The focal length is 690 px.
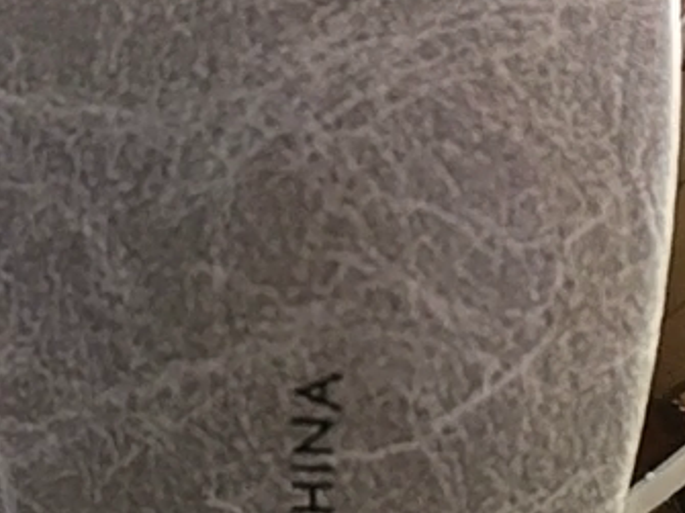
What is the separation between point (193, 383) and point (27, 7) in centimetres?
3.4

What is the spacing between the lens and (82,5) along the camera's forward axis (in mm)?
50

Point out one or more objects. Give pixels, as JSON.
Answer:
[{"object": "grey glasses case", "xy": [297, 168]}]

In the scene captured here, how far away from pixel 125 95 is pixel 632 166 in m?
0.042

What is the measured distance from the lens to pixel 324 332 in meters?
0.055

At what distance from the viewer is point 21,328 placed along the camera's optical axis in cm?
5.4

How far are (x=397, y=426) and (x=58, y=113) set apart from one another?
3.8cm

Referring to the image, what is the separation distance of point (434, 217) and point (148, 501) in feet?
0.116

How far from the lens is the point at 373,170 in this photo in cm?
5.3

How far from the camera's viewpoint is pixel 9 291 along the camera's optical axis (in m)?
0.053

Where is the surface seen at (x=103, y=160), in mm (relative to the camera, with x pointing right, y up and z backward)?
(-19, 8, -52)

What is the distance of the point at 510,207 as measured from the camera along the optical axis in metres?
0.055

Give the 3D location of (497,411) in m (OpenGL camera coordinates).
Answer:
(0.014, -0.013, -0.058)

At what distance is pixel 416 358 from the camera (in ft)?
0.185

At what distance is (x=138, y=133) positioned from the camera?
5.2 cm
